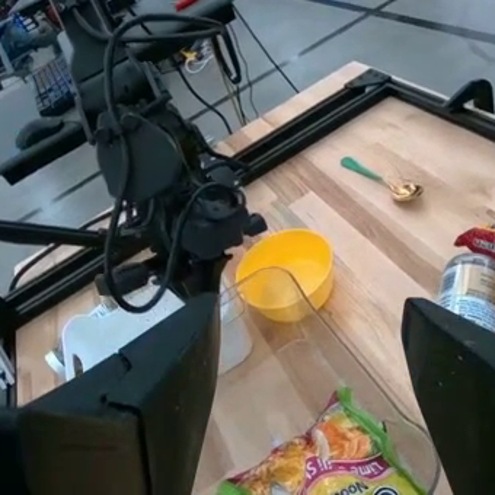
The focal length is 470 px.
Operator: Want the can seen at (473, 287) closer to the image centre? Push it from which side, left or right?
Robot: Right.
Operator: Pulling a string tight with the can seen at (473, 287) as the anchor and the noodle packet seen at (312, 459) as the far end, which way does it stretch in the image, right or left?
Robot: Left.
